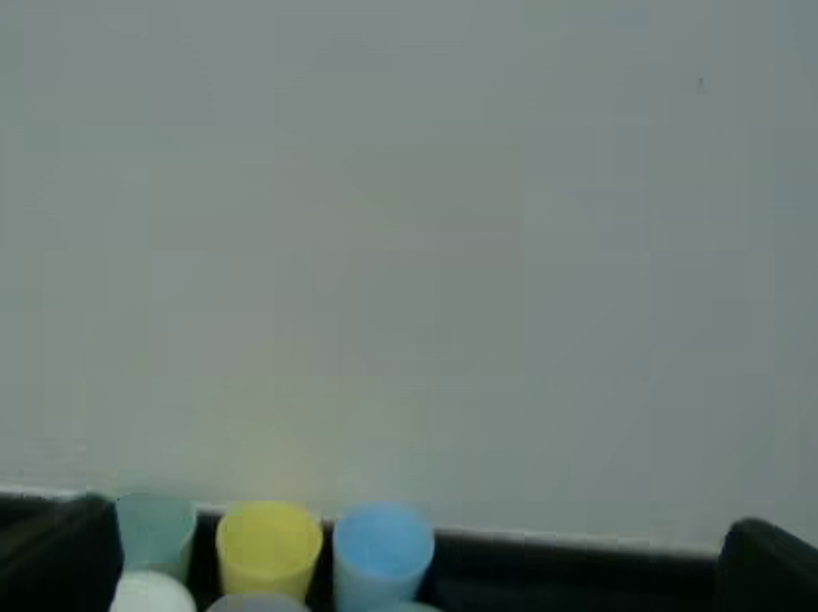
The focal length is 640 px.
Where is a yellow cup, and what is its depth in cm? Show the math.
Location: (271, 538)
Edges: (215, 544), (320, 553)
Span in pixels = √((320 - 215)² + (553 - 544)²) = 105 px
Physical span ≈ 7.9 cm
Depth = focal length · physical span / span in pixels = 640 · 7.9 / 105 = 48.2 cm
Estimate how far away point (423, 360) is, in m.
0.474
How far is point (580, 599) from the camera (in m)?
0.591
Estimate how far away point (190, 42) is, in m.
0.376
